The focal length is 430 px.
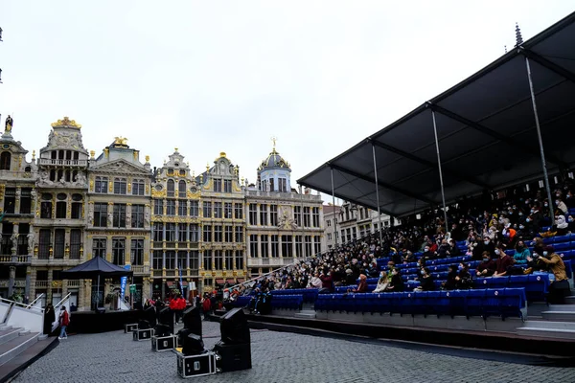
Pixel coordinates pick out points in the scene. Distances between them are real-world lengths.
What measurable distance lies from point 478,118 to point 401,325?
11916 millimetres

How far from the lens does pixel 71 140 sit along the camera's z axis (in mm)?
43125

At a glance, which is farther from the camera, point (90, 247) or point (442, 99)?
point (90, 247)

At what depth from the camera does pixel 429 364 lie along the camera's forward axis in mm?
8469

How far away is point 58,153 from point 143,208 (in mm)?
9557

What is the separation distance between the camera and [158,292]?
44.0 meters

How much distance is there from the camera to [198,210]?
155 feet

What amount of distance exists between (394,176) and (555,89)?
12305 mm

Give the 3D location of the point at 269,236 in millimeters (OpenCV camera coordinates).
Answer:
(-2103, 5400, 51094)

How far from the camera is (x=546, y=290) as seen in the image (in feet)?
33.0

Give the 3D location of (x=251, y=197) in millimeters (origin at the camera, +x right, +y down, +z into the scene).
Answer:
(-4226, 733, 50656)

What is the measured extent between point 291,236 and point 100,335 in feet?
109

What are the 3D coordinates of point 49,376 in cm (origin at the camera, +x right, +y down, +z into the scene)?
(-555, 432, 1003)

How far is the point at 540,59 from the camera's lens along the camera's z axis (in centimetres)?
1566

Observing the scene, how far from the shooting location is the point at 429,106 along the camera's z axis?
63.2 feet

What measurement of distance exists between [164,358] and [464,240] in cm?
1422

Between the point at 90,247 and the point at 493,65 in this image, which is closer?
the point at 493,65

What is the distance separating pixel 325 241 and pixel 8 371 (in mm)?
46536

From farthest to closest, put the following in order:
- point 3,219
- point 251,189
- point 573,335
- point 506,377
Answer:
1. point 251,189
2. point 3,219
3. point 573,335
4. point 506,377

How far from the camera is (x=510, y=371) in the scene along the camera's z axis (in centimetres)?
739

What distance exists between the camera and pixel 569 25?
13.6m

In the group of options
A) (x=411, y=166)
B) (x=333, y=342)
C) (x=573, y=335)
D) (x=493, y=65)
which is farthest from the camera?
(x=411, y=166)

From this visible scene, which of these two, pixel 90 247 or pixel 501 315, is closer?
pixel 501 315
